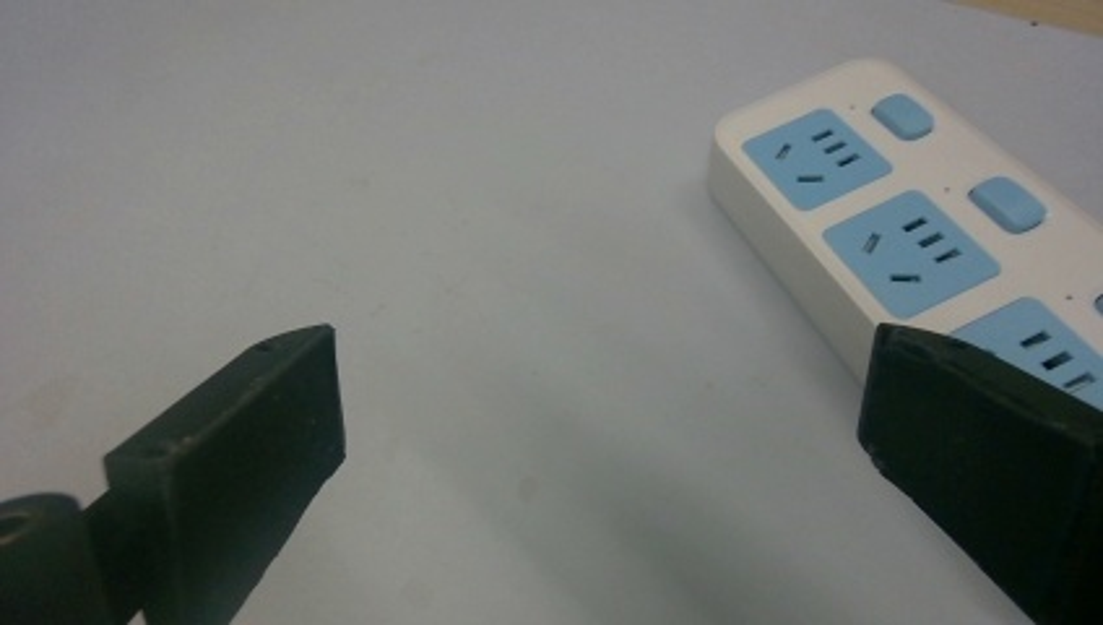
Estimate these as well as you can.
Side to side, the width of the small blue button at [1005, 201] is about 1.8 cm.
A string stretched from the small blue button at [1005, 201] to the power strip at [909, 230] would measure 2.7 cm.
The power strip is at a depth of 16.5 cm.
